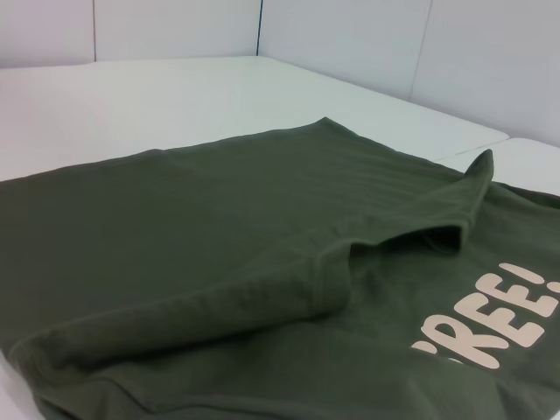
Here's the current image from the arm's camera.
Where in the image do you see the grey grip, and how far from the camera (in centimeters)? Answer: The camera can't see the grey grip from here.
At which pixel can you see the lettering, and how far away, in centimeters? Answer: (499, 319), 36.5 cm
How much farther from the camera is the spot at pixel (236, 51) than the spot at pixel (177, 192)? Answer: Approx. 64.3 cm
what depth is the shirt at (219, 262) at Answer: Approx. 39.1 cm
